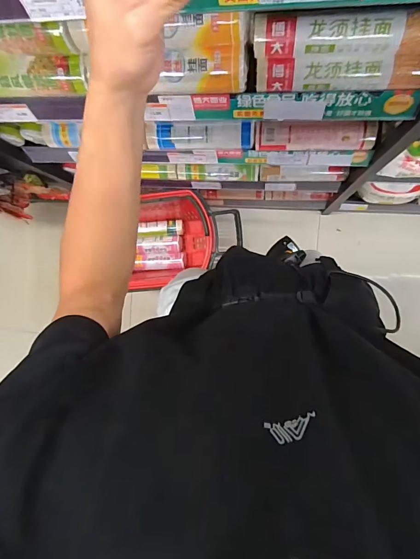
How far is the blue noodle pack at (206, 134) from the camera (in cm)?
76.7
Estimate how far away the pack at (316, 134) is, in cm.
72.8
